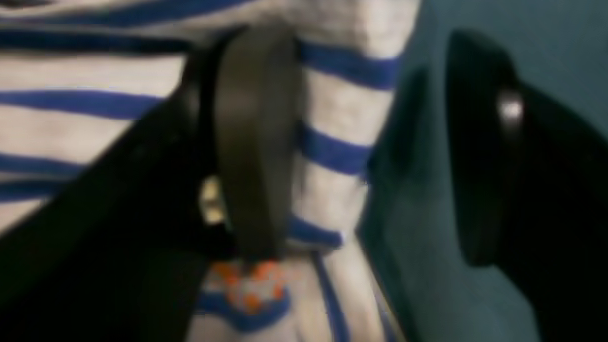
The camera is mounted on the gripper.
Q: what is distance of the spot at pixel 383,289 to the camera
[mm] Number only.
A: 150
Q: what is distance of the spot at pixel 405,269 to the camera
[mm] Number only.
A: 147
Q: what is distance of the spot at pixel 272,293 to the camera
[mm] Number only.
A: 121
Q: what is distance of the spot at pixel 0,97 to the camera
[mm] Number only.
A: 124
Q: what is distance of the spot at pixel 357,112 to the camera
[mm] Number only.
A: 101
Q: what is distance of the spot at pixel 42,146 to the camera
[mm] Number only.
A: 123
